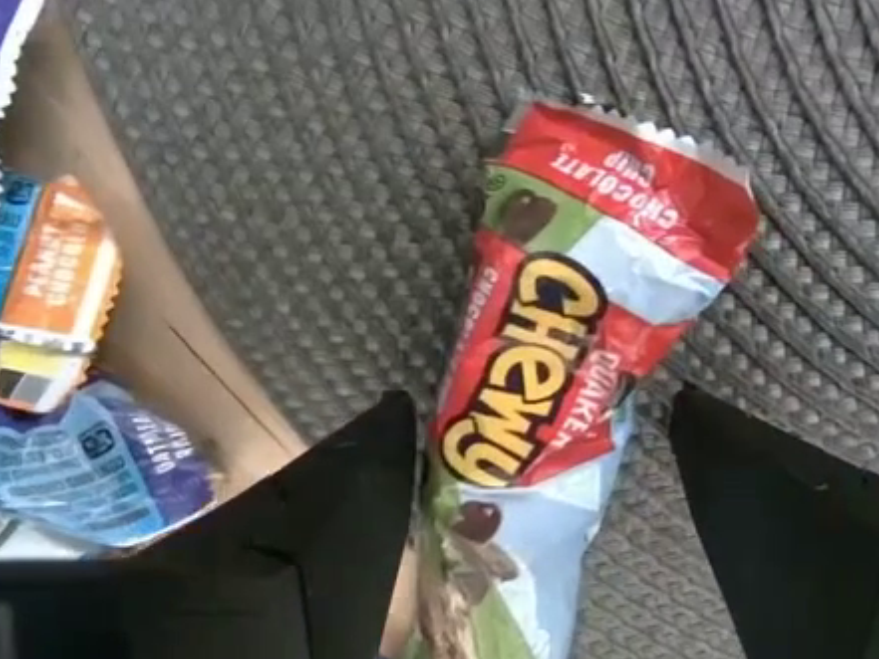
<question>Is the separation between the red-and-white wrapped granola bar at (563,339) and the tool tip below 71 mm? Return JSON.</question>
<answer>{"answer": true}</answer>
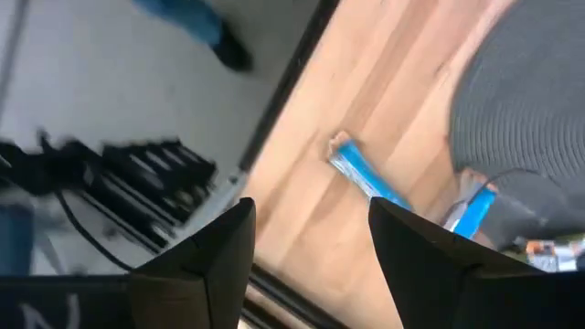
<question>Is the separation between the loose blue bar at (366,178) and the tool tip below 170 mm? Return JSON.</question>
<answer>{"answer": false}</answer>
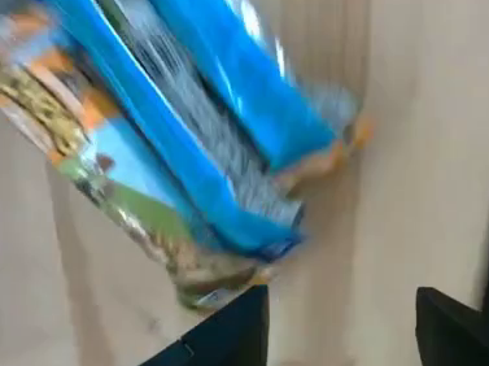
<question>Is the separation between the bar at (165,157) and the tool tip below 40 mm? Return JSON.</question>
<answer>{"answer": false}</answer>
